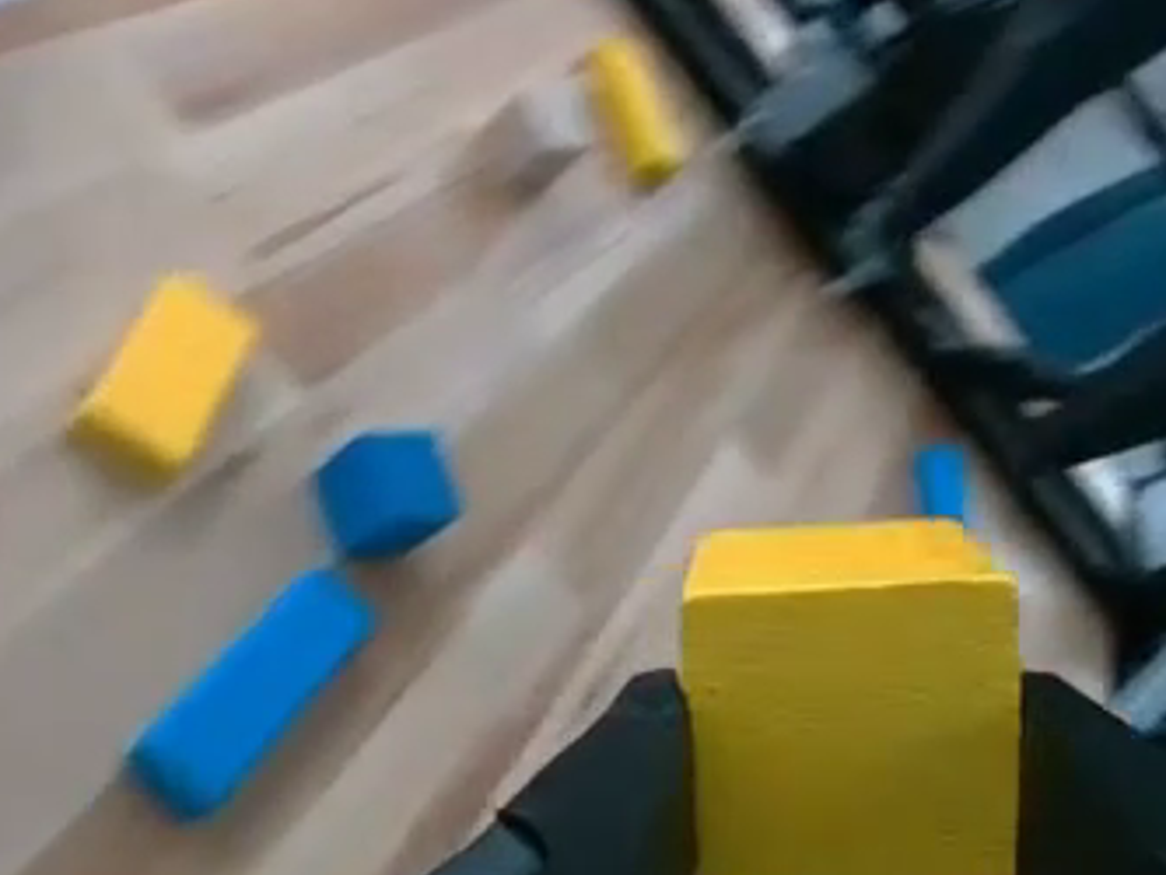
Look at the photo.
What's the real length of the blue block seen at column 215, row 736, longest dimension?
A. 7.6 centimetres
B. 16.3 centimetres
A
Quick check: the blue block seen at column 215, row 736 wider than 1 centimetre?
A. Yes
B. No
A
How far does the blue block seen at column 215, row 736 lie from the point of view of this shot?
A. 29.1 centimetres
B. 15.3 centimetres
A
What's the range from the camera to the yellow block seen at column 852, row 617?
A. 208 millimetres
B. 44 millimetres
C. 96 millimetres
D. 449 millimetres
C
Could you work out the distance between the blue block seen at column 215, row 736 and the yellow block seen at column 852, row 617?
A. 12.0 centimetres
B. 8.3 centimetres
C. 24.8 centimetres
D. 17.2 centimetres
C
